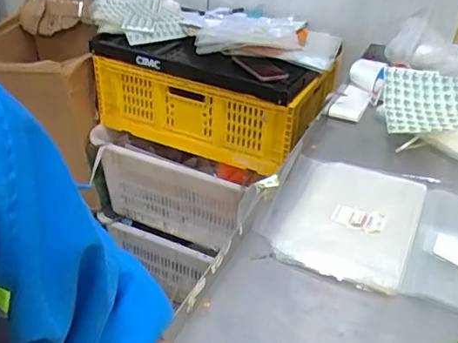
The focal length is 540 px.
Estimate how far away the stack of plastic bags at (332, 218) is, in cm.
86.8
